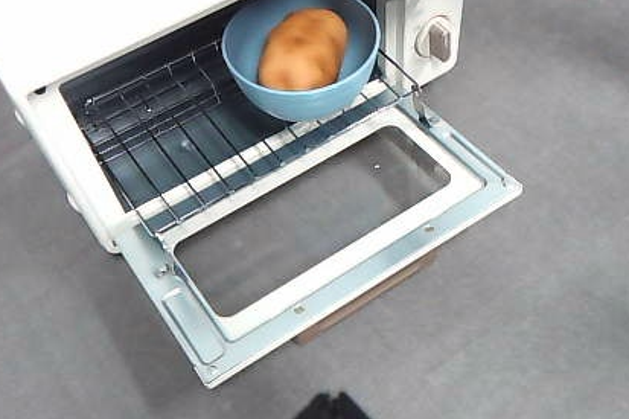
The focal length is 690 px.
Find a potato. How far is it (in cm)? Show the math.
Position in the image: (300, 47)
Opposite edges: (263, 44), (345, 54)
Span in the image = sqrt((345 - 263)^2 + (54 - 44)^2) = 83 px
Actual span: about 6.4 cm
Distance from the camera = focal length * actual span / span in the image = 690 * 6.4 / 83 = 53.2 cm
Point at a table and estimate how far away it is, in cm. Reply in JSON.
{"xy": [0, 305], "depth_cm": 57.2}
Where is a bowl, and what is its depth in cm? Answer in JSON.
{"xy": [285, 98], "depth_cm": 50.9}
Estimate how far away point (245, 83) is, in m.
0.51
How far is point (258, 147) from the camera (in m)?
0.58
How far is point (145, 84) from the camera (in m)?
0.64
